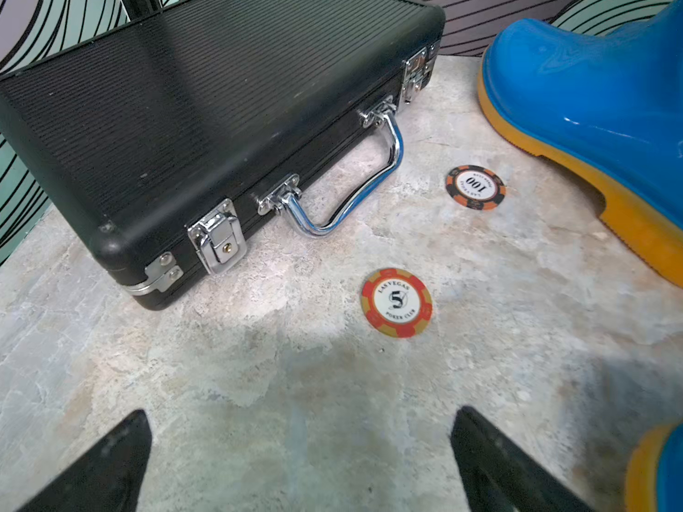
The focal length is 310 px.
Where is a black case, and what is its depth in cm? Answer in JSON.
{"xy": [200, 116], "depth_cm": 18.4}
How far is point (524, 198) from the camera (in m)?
0.223
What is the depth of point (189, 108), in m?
0.189
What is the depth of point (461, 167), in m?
0.241
